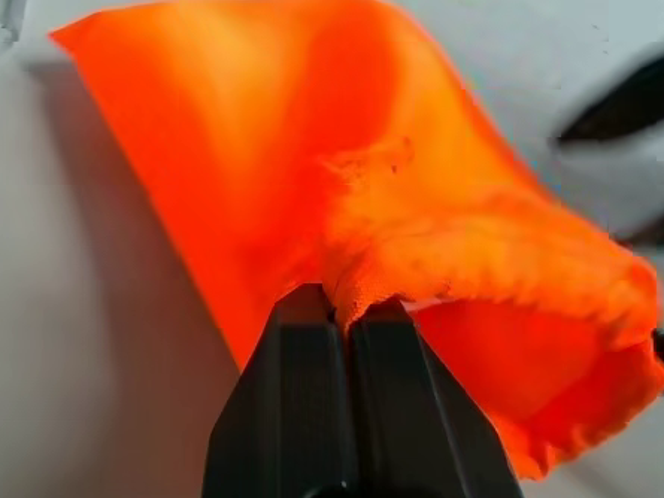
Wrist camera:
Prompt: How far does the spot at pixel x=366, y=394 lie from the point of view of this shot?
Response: Somewhere near 6.6 cm.

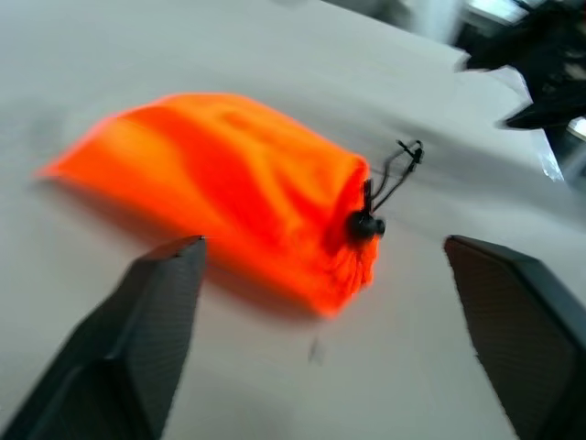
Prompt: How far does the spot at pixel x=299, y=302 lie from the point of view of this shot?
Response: Somewhere near 17.2 cm.

